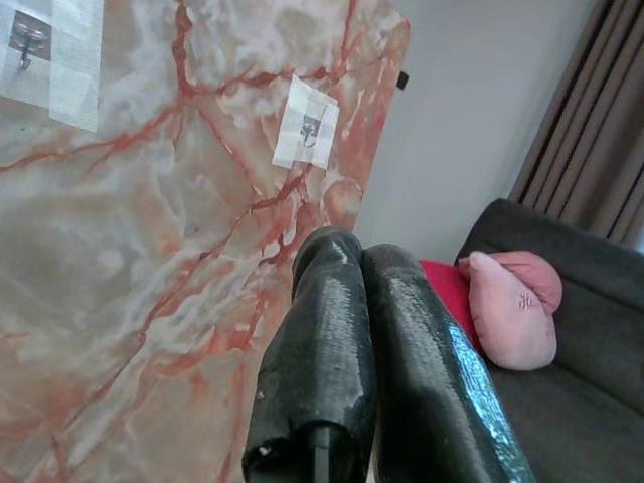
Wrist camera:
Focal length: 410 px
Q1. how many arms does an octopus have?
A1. eight

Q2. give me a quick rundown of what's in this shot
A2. Black gripper fingers reach up beside a marble-patterned panel with small taped-on pieces, with a dark sofa, cushions and a curtain off to the right.

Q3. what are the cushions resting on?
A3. They're on the dark sofa.

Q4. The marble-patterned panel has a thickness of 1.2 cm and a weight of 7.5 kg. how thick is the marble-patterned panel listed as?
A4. 1.2 cm

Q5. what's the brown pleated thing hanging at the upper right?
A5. a curtain

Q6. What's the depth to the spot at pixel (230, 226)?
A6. It's 0.46 m away.

